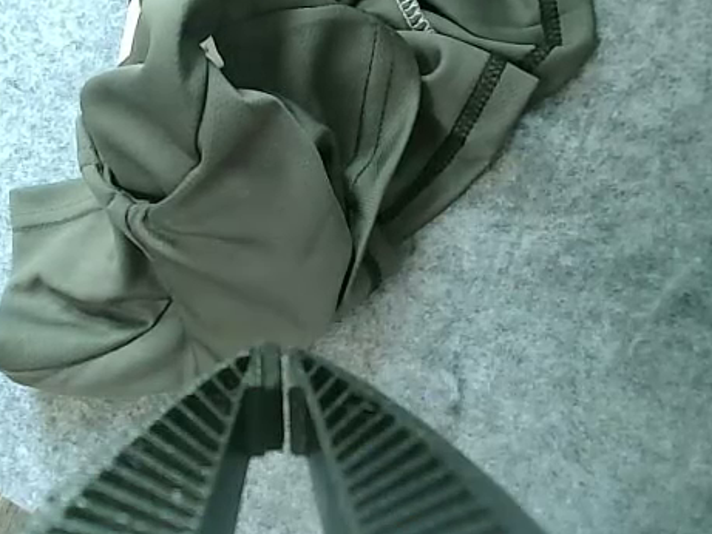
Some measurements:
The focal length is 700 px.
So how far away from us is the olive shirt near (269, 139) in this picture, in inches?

7.7 in

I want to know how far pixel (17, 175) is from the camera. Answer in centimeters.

29.8 cm

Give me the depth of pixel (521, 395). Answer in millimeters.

257 mm

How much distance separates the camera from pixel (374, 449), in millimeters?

102 mm

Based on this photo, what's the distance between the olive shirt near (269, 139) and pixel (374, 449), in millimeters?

116 mm

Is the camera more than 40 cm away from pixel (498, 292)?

no

